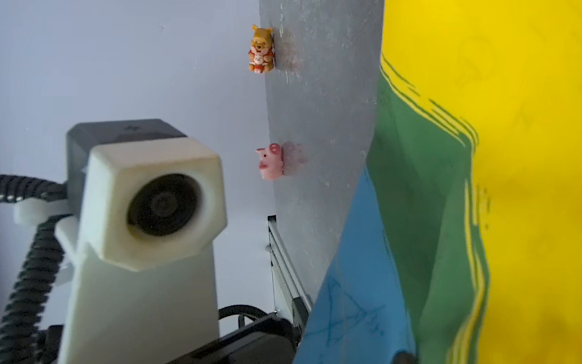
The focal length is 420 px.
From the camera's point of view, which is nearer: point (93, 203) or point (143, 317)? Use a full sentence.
Depth-wise, of point (93, 203) and point (143, 317), the nearer is point (93, 203).
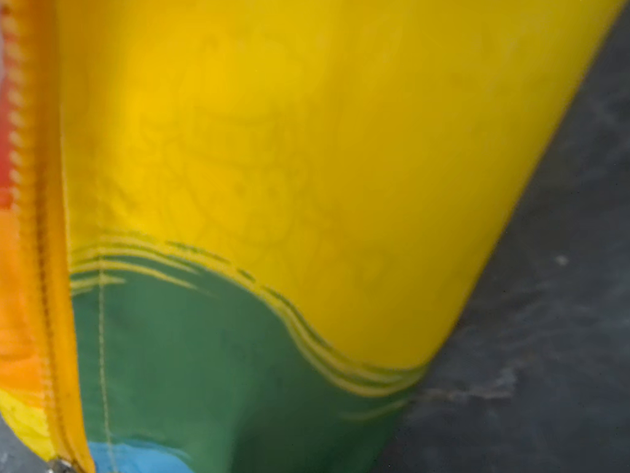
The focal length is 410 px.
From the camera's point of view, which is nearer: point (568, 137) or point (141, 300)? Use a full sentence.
Depth-wise, of point (568, 137) and point (141, 300), the nearer is point (568, 137).
